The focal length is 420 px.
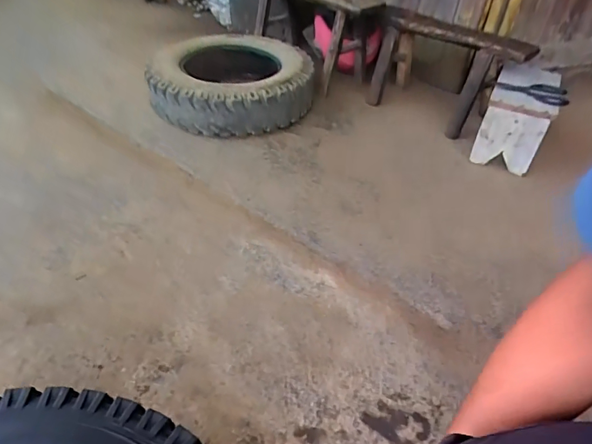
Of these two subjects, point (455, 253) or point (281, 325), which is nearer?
point (281, 325)

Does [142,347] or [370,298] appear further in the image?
[370,298]

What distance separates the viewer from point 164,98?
1.227m

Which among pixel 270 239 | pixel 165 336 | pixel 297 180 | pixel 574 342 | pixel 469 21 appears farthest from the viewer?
pixel 469 21

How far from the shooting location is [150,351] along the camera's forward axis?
73.9 cm

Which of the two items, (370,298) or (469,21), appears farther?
(469,21)

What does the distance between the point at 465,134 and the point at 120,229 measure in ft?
3.952

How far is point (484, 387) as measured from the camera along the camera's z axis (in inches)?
16.70

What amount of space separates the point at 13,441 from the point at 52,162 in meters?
0.946

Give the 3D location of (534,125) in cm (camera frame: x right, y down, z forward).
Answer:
(65.4, -26.6, 115.9)

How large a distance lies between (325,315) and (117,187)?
2.073 feet

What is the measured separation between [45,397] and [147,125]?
940mm

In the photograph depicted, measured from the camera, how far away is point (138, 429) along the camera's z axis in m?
0.491

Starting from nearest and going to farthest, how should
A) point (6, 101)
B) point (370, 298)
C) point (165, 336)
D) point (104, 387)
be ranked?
point (104, 387) < point (165, 336) < point (370, 298) < point (6, 101)

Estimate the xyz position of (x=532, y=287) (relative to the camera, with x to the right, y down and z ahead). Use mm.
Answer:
(477, 132, 851)

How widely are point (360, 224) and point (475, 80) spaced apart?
74.7 cm

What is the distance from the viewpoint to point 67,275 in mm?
860

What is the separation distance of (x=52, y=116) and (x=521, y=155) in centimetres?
149.8

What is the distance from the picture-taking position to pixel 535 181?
4.048ft

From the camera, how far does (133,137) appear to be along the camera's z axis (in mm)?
1257

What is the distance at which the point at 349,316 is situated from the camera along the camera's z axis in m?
0.846

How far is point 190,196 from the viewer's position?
1109 mm

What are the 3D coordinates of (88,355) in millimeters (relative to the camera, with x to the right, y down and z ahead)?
(-353, 227, 720)
